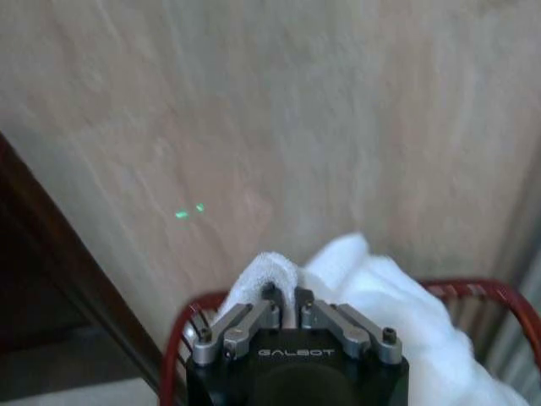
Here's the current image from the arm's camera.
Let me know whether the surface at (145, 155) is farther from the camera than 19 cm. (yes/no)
Yes.
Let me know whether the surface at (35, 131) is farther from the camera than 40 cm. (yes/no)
No.
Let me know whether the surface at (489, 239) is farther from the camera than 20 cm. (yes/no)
Yes.
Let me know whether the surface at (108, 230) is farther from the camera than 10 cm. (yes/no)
Yes.
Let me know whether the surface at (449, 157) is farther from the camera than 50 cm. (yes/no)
No.
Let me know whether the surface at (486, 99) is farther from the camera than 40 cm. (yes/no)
No.
